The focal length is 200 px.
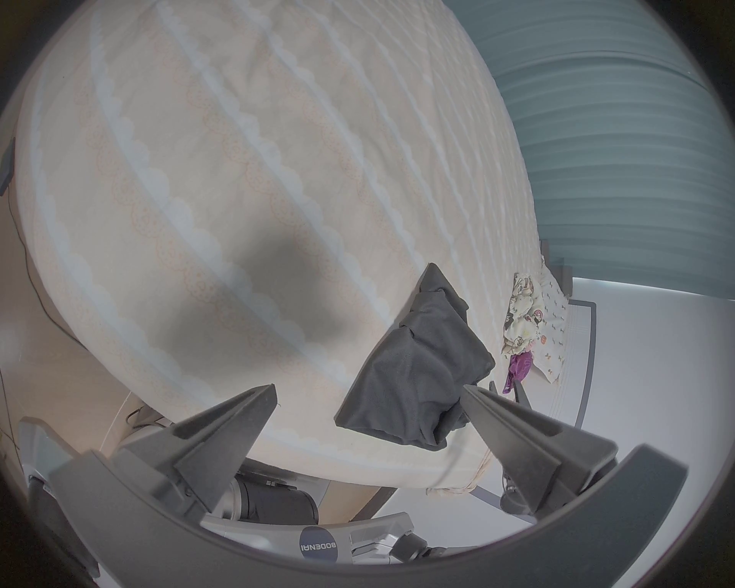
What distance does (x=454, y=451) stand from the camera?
1.442 ft

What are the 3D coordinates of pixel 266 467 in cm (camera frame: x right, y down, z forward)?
(-9.4, 16.3, 13.7)

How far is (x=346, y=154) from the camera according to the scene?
156 mm

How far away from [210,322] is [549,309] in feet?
4.81

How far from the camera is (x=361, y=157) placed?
0.545 ft

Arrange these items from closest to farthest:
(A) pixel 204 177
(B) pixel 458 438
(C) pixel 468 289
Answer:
(A) pixel 204 177 → (C) pixel 468 289 → (B) pixel 458 438

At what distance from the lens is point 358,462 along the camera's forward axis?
0.678 feet

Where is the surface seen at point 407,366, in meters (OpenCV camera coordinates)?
(0.044, 0.079, 0.208)

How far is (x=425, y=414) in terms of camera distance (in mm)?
250

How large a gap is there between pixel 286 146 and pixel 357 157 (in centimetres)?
6.8

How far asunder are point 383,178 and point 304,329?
16.2 centimetres

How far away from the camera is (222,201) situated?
0.10m

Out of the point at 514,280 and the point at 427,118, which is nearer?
the point at 427,118

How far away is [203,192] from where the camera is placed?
0.316 ft

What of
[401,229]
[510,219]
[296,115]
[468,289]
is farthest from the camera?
[510,219]

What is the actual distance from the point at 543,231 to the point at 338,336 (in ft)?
6.24

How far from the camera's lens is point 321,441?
17.0cm

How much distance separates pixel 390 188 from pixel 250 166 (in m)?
0.13

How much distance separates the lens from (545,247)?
1.28 m

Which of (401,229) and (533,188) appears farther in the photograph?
(533,188)

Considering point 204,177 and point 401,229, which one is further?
point 401,229

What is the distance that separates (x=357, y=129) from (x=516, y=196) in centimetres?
72.1

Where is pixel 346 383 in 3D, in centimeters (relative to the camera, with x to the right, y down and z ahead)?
(-1.9, 8.6, 18.2)
